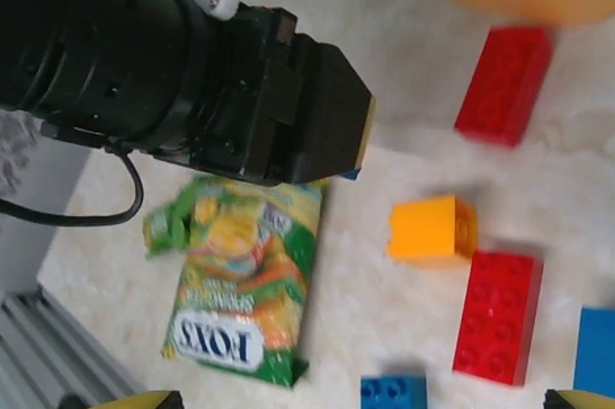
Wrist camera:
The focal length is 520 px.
> The green snack packet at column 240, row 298 stays where it is. Does the long red lego at column 502, row 289 need to be moved left or right to reach it?
left
> Compared with 10 millimetres, is the long red lego at column 502, row 289 narrower? Yes or no?
no
